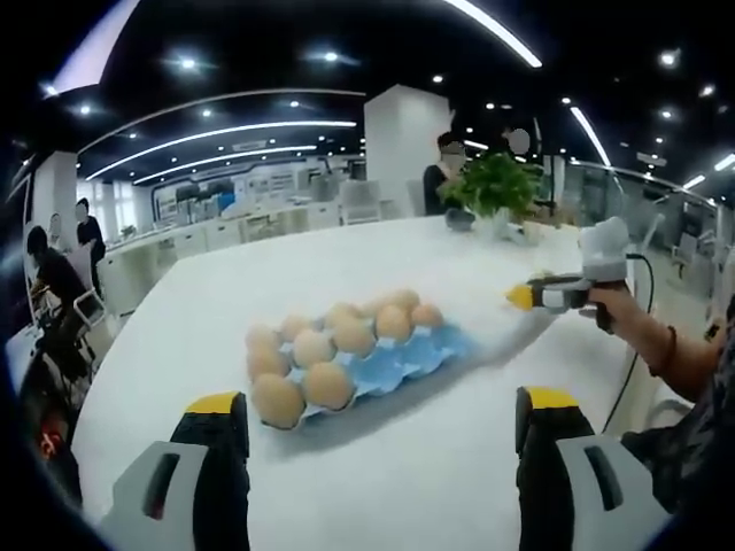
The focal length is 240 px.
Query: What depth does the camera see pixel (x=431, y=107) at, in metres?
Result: roughly 3.142 metres
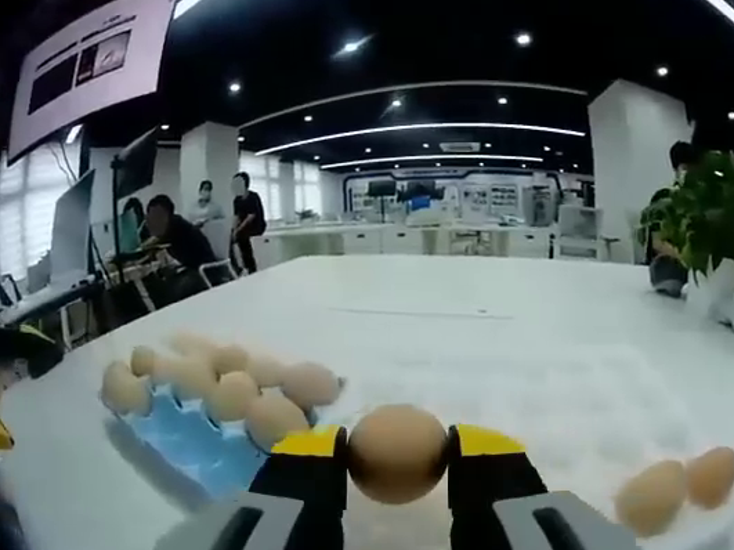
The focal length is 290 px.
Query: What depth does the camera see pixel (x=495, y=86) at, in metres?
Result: roughly 3.162 metres
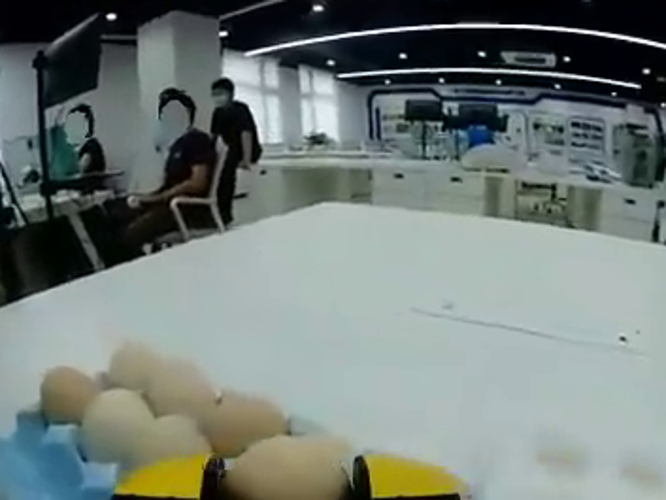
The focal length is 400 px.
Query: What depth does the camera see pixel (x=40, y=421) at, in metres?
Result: roughly 0.172 metres
